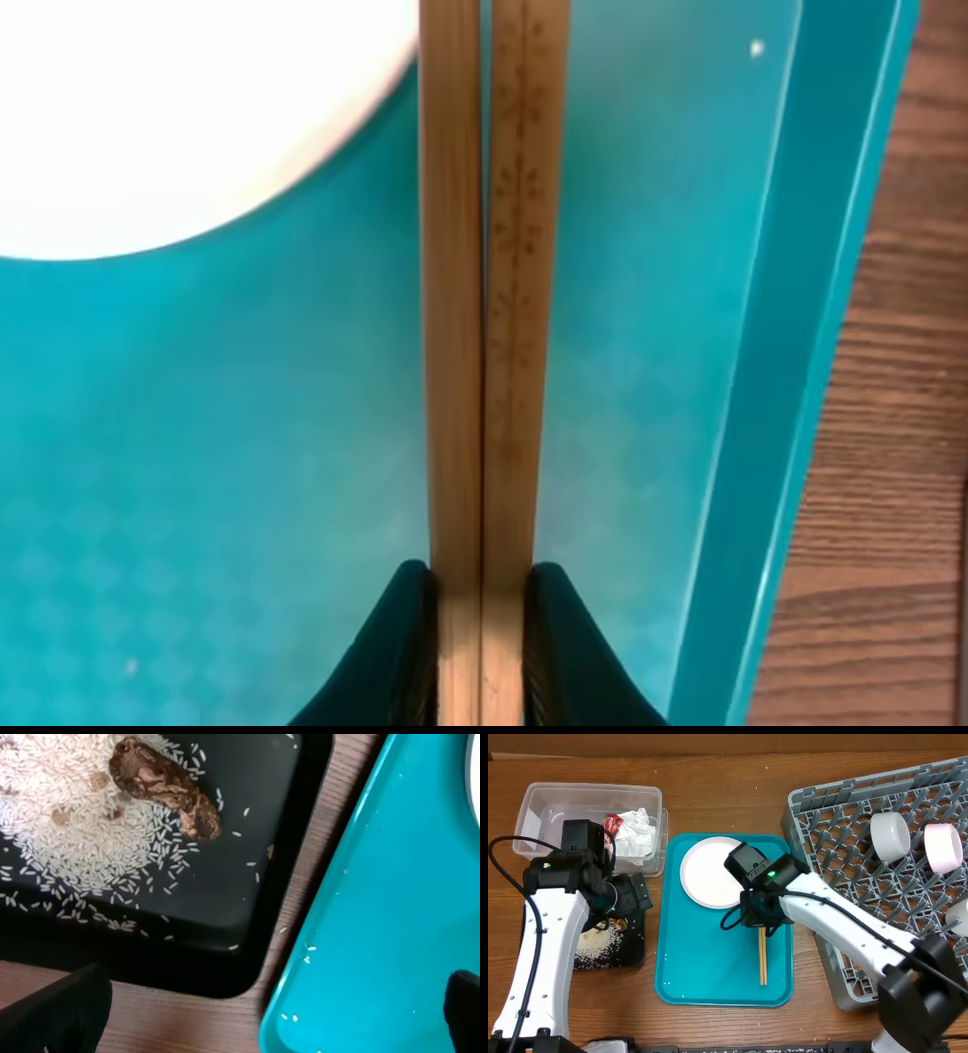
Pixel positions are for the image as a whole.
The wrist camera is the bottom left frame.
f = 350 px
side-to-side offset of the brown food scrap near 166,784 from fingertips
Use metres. left by 0.061 m
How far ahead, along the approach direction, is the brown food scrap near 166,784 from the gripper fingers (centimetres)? 11.8 cm
